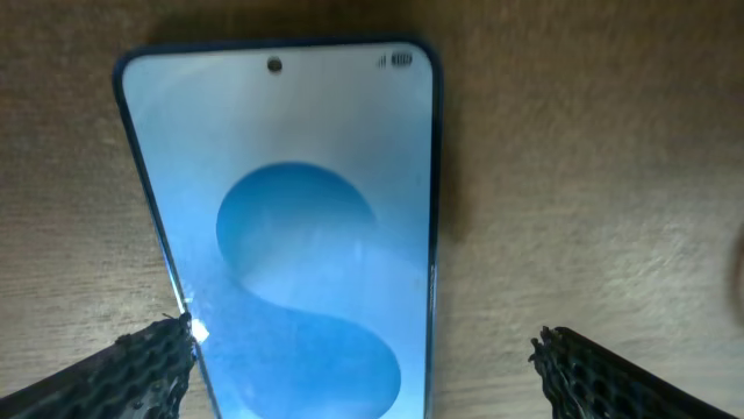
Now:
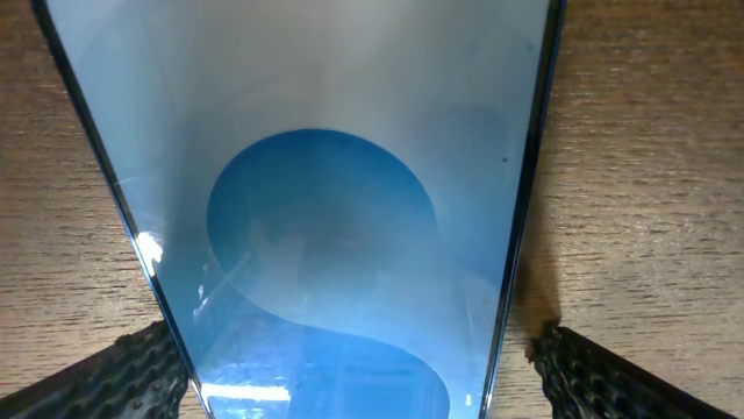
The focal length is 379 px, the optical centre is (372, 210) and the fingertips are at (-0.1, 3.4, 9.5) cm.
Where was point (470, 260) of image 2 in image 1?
[403, 252]
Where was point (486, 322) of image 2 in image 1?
[419, 299]
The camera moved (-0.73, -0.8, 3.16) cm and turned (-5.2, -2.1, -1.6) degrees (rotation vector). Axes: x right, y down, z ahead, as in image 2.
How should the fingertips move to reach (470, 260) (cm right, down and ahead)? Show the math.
In image 1: (403, 252)
Lens distortion: small
Corrected for the turn = (403, 252) rotated by (5.2, 2.1, 1.6) degrees = (416, 219)
Disparity in x = 416 - 470 = -54 px
Pixels from centre = 416 - 372 = 44 px
Depth = (focal length * move right - pixels from centre * move ahead) / disparity = (379 * (-0.73) - 44 * 3.16) / (-54) = (-276.67 - 139.04) / (-54) = -415.71 / (-54) = 7.7 cm
Right of the camera = (x - centre x) * depth / focal length = (470 - 372) * 7.7 / 379 = 2.0 cm
Down from the camera = (y - centre y) * depth / focal length = (260 - 210) * 7.7 / 379 = 1.0 cm
Offset = (right, down, depth) - fingertips = (2.0, 1.0, 7.7) - (-0.1, 3.4, 9.5) = (2.1, -2.4, -1.8) cm
Between the fingers? no
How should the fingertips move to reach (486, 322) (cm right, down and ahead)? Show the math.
In image 1: (419, 299)
Lens distortion: small
Corrected for the turn = (419, 299) rotated by (5.2, 2.1, 1.6) degrees = (430, 265)
Disparity in y = 265 - 322 = -57 px
Pixels from centre = 265 - 210 = 55 px
Depth = (focal length * move down - pixels from centre * move ahead) / disparity = (379 * (-0.8) - 55 * 3.16) / (-57) = (-303.2 - 173.8) / (-57) = -477 / (-57) = 8.4 cm
Right of the camera = (x - centre x) * depth / focal length = (486 - 372) * 8.4 / 379 = 2.5 cm
Down from the camera = (y - centre y) * depth / focal length = (322 - 210) * 8.4 / 379 = 2.5 cm
Offset = (right, down, depth) - fingertips = (2.5, 2.5, 8.4) - (-0.1, 3.4, 9.5) = (2.6, -0.9, -1.1) cm
Between the fingers? maybe
